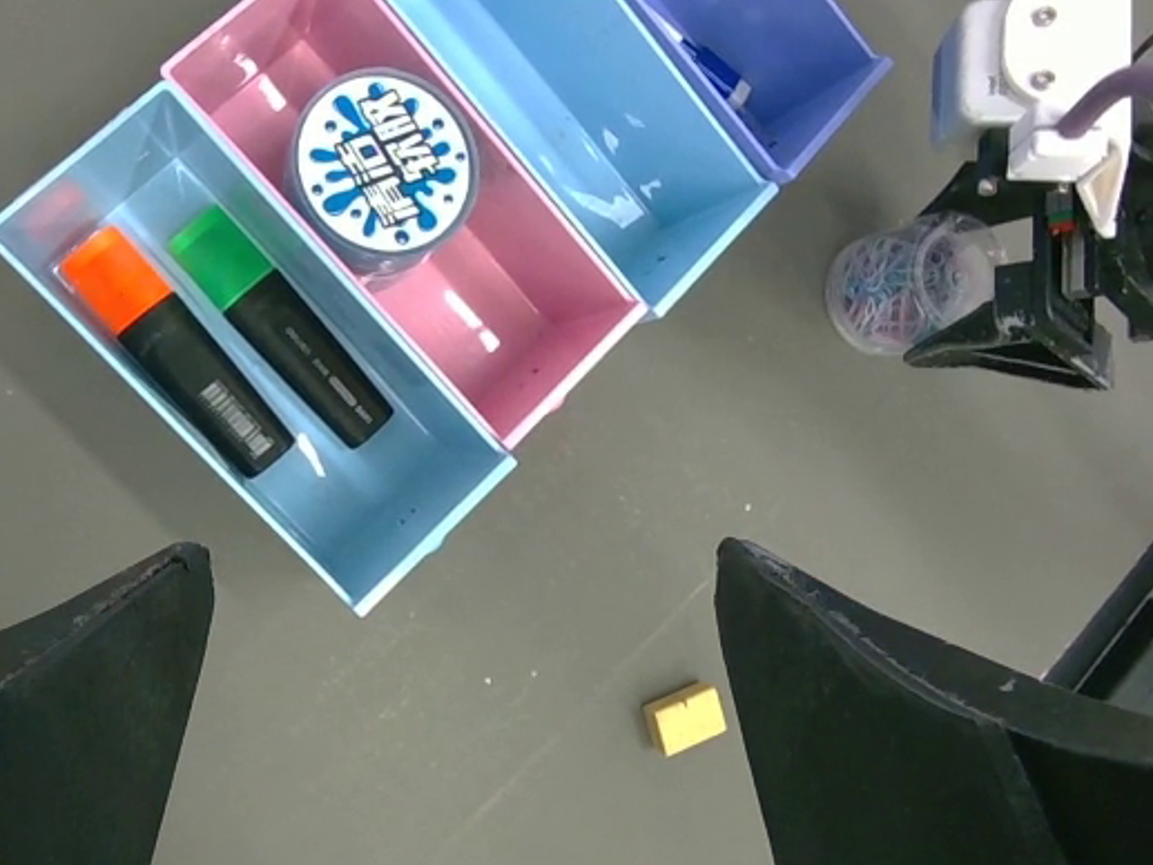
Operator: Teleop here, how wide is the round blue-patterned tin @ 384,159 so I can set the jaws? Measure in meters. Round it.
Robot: Approximately 0.06 m.
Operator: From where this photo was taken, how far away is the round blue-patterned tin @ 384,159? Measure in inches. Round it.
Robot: Approximately 11 in.
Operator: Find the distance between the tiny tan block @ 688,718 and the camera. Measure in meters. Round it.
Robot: Approximately 0.39 m.
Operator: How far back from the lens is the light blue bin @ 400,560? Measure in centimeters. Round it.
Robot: Approximately 29 cm.
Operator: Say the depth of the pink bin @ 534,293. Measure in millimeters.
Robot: Approximately 366 mm.
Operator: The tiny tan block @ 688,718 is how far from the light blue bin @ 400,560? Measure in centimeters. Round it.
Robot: Approximately 18 cm.
